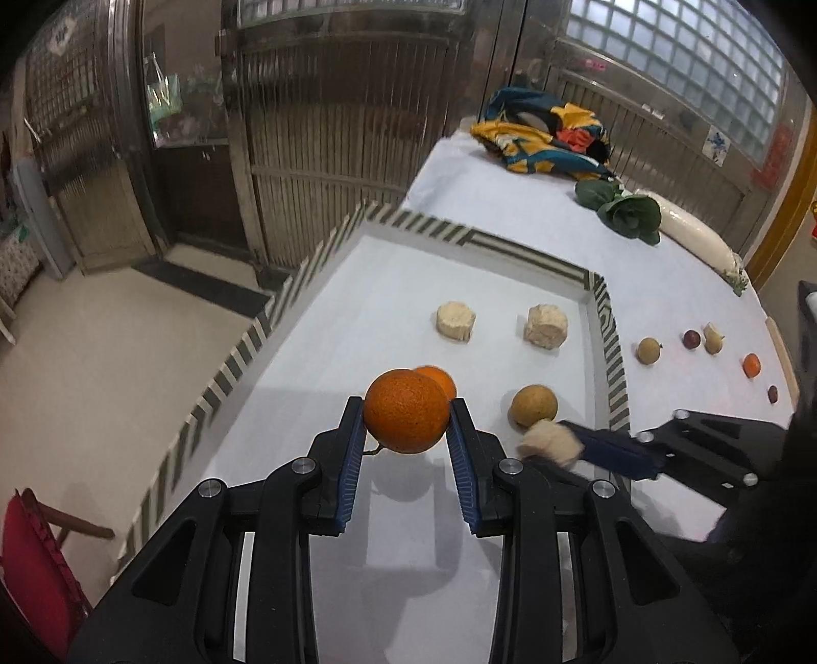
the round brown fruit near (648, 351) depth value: 0.21 meters
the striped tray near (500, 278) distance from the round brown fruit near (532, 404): 0.13 meters
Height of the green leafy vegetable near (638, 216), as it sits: 0.06 meters
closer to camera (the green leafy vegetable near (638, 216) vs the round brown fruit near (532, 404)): The round brown fruit
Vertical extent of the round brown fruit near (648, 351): 0.02 meters
